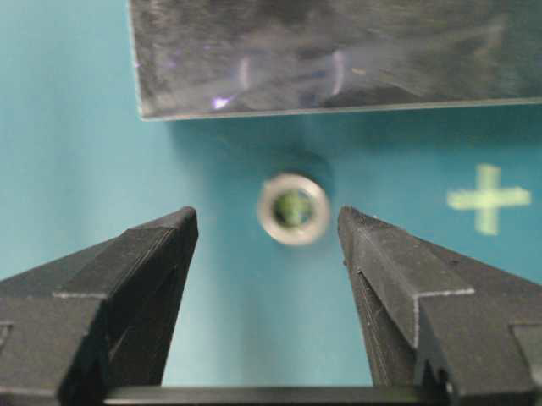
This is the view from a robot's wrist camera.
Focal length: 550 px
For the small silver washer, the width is 0.025m.
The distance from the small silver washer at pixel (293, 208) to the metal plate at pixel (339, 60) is 0.060m.
